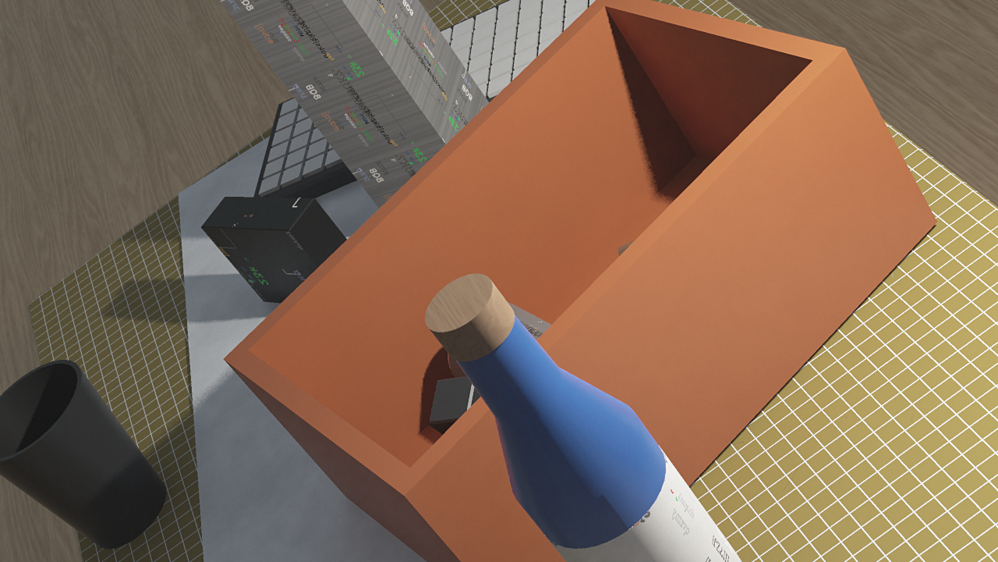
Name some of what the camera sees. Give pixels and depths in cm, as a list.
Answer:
- bottle [571,443]: 71.9 cm
- cup [76,456]: 108.0 cm

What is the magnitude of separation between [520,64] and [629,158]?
0.21m

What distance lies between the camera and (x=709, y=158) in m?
1.08

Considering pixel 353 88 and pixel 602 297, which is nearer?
pixel 602 297

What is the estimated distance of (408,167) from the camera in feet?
3.82

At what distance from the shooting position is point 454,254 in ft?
3.35

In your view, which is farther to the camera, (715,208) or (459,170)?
(459,170)

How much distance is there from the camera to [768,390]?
3.000 ft

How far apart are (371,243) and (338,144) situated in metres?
0.18

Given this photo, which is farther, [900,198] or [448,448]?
[900,198]

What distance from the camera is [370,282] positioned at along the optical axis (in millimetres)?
998

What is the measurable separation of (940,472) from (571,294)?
29.0 cm

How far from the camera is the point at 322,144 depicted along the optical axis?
131.9 cm

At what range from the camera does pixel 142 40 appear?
3.45 metres

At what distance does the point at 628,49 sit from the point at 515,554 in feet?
1.07

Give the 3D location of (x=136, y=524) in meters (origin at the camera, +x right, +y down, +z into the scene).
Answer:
(-0.221, 0.148, 1.122)

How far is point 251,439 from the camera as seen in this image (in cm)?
113.2

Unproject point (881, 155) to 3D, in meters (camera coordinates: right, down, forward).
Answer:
(0.190, -0.062, 0.912)
